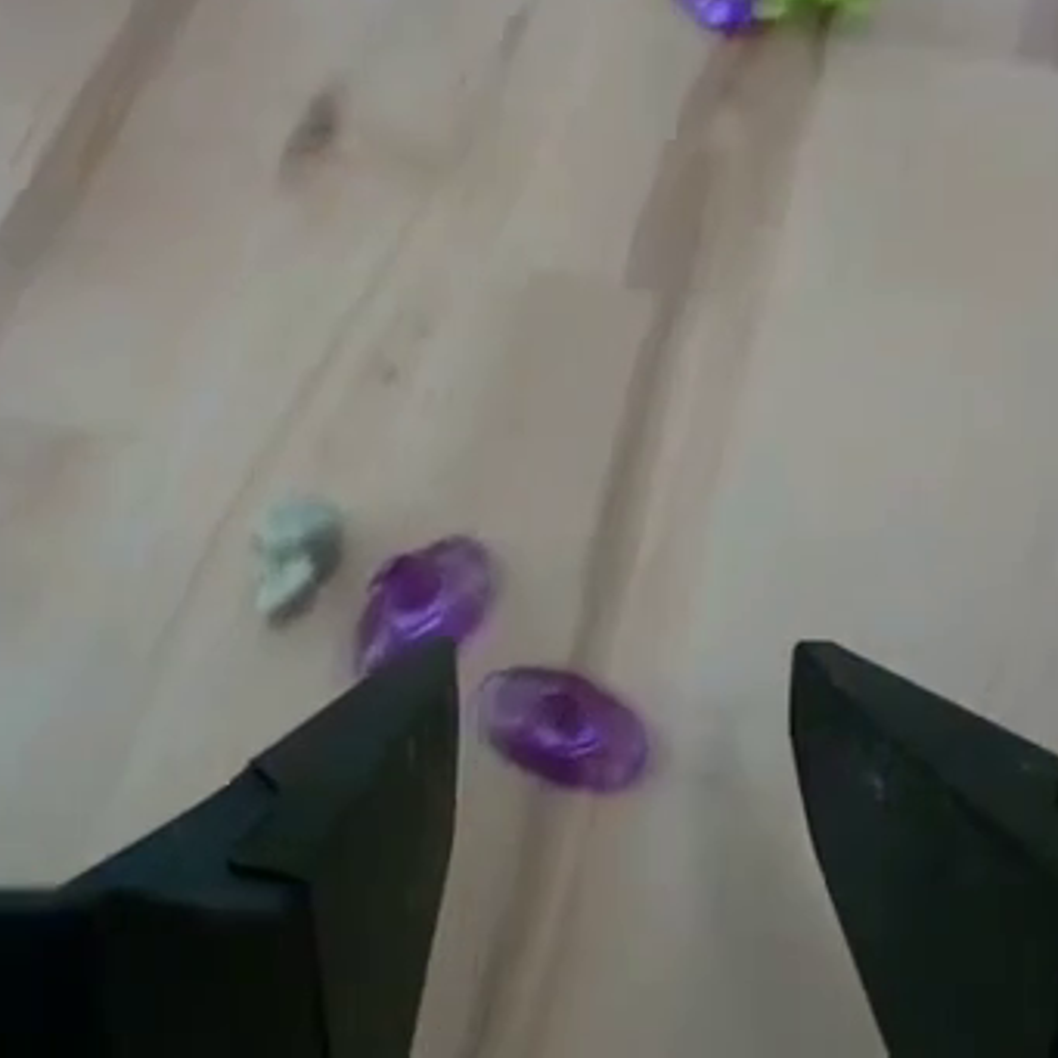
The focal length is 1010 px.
At full length, the small purple trinket at (x=560, y=727) measures close to 25 mm.
Side to side, the width of the small purple trinket at (x=560, y=727) is about 14 mm.
